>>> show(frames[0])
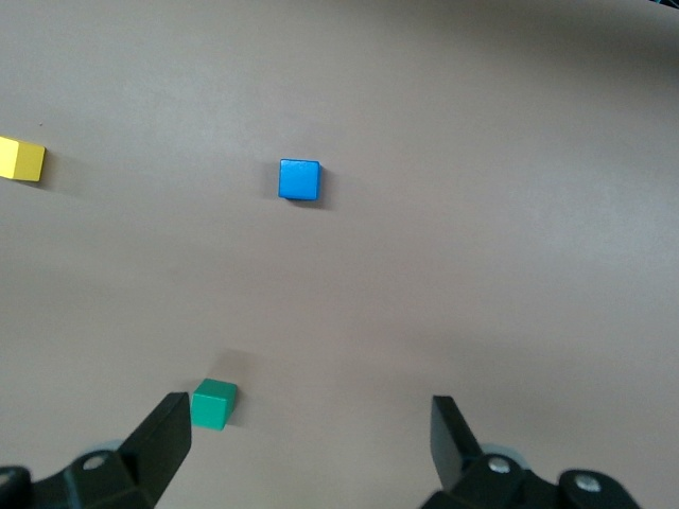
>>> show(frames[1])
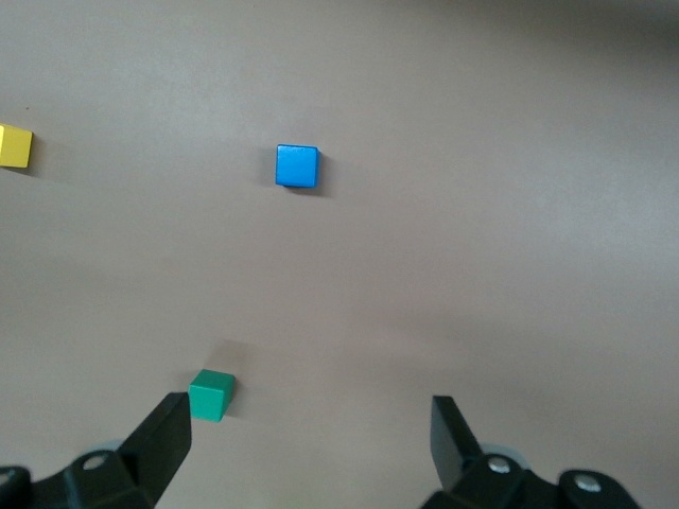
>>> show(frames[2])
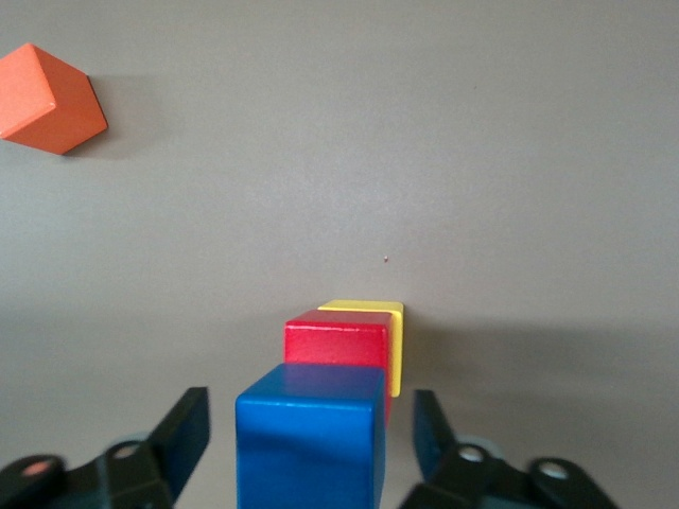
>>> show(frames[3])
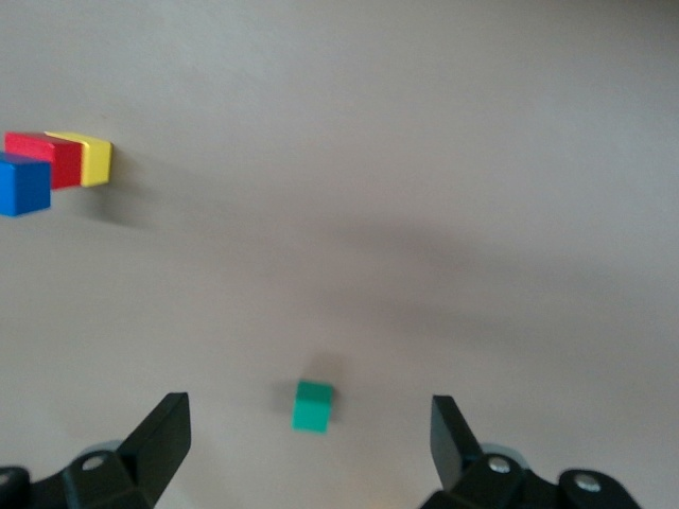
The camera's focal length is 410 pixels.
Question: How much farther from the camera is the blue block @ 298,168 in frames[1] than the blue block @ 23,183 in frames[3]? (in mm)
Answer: 126 mm

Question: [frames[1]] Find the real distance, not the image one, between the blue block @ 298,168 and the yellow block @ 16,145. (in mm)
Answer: 374 mm

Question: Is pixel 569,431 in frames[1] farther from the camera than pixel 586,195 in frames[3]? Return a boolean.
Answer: True

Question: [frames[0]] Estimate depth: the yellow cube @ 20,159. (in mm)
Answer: 537 mm

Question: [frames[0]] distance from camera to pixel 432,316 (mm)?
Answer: 597 mm

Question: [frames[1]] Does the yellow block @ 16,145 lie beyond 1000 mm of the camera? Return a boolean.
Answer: False

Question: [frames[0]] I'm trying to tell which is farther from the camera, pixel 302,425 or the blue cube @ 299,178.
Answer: Pixel 302,425

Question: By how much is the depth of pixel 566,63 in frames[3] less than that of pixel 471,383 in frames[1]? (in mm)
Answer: 132 mm

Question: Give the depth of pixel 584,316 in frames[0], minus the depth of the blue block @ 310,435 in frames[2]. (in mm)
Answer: 460 mm

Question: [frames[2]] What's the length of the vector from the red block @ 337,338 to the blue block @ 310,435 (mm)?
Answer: 54 mm

